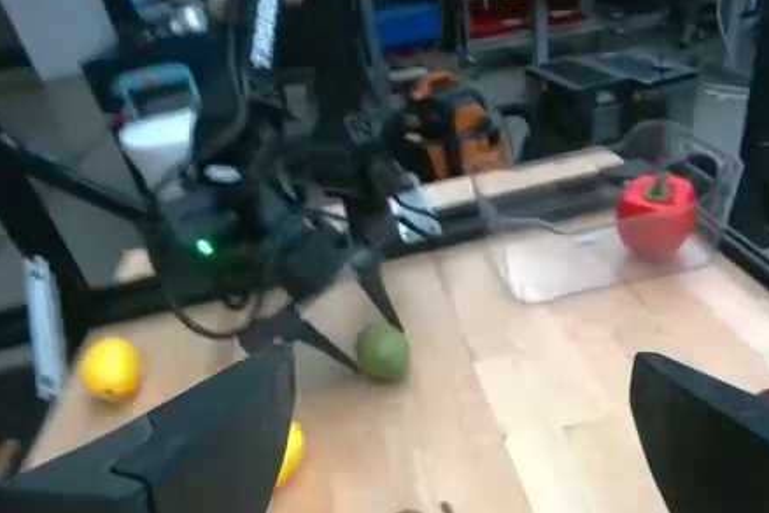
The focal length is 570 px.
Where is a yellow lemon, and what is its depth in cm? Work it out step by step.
Position in the image: (107, 368)
Edge pixels: (109, 338), (109, 401)
Size in the image = 401 − 338 = 63 px
Actual size ≈ 6.2 cm
Distance = focal length × actual size / size in the image = 570 × 6.2 / 63 = 56.1 cm
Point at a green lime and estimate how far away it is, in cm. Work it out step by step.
Position in the image: (380, 342)
Edge pixels: (382, 323), (382, 382)
Size in the image = 382 − 323 = 59 px
Actual size ≈ 5.4 cm
Distance = focal length × actual size / size in the image = 570 × 5.4 / 59 = 52.2 cm
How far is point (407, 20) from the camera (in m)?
3.742
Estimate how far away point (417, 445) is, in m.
0.465
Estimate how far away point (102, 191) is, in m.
0.609
